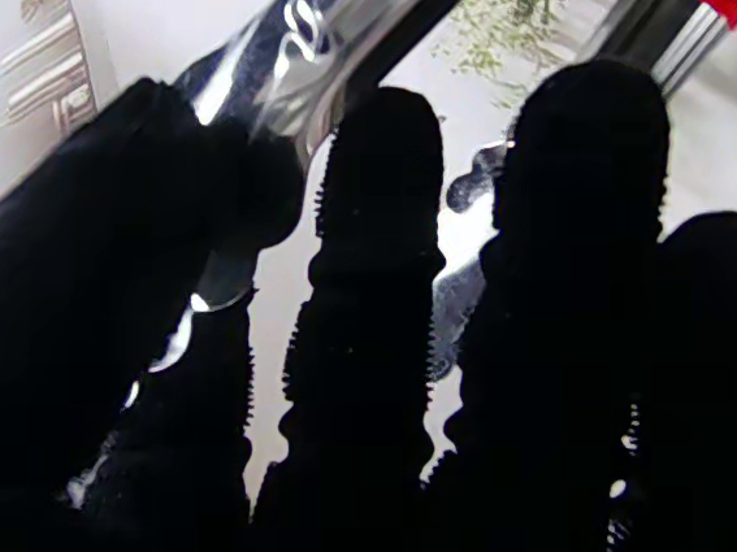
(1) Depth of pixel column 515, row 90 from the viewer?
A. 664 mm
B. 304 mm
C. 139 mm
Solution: A
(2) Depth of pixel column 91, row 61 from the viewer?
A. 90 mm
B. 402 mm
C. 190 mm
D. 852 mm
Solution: D
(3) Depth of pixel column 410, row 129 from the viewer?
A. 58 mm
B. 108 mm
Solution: B
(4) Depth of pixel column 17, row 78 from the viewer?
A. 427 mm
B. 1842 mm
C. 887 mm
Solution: C
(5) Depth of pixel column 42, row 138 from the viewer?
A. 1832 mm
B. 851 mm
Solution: B
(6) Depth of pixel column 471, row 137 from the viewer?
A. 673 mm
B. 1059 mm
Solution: A
